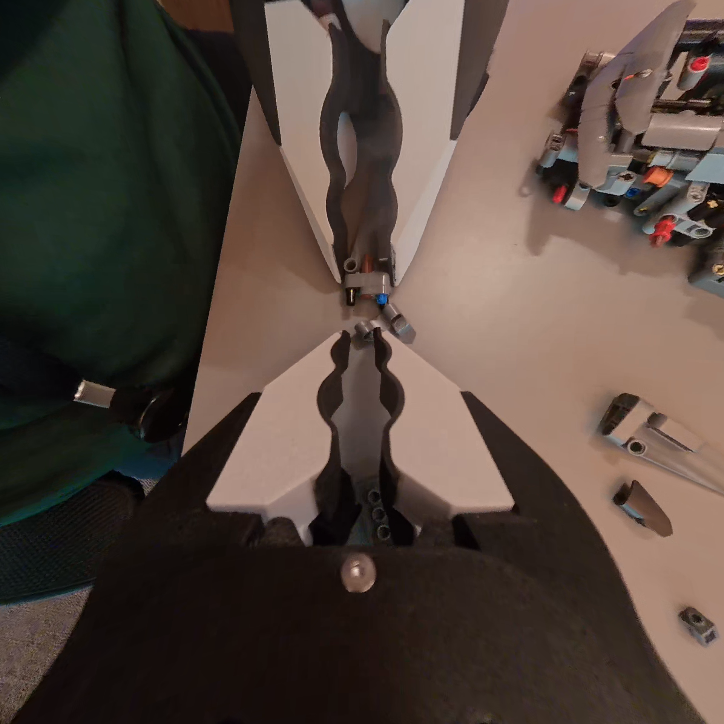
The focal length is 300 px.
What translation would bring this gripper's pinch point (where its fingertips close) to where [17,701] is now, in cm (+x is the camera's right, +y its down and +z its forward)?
(-89.5, 89.6, 63.7)

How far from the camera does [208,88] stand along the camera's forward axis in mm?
182

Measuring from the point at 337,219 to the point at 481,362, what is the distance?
10.1 centimetres

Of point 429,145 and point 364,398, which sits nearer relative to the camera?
point 429,145

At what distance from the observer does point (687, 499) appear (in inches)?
5.61

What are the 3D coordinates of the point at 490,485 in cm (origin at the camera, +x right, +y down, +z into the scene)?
(2.9, 2.7, 6.7)

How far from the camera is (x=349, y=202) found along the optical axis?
0.578 feet

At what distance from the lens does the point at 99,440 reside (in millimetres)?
147

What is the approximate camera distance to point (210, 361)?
0.163 meters

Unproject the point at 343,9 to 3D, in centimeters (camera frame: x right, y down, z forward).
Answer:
(-0.7, -13.9, 12.0)

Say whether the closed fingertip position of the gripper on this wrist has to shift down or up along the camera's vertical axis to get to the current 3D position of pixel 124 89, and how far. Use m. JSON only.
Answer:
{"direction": "up", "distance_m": 0.093}

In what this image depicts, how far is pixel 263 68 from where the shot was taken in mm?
115

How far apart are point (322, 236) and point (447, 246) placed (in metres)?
0.071

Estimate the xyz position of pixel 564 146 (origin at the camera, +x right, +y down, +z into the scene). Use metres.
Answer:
(0.104, -0.111, 0.157)

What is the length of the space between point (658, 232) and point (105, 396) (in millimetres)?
261

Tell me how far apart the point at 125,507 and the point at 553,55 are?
0.404 m

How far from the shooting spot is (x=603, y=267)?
163 mm

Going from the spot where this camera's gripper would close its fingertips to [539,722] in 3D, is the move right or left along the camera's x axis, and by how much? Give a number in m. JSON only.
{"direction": "right", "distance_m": 0.021}

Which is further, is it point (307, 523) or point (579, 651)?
point (307, 523)

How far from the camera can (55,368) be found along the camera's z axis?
106mm

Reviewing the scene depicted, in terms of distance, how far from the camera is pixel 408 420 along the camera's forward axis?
0.276 ft

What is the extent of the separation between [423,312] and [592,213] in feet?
0.362

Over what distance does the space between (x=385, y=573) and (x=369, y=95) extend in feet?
0.724

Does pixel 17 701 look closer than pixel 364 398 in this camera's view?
No

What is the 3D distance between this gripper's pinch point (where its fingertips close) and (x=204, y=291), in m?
0.088

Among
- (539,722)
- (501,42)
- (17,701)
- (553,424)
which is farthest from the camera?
(17,701)

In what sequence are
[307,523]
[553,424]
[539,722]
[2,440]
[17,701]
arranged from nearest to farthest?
[539,722]
[307,523]
[2,440]
[553,424]
[17,701]
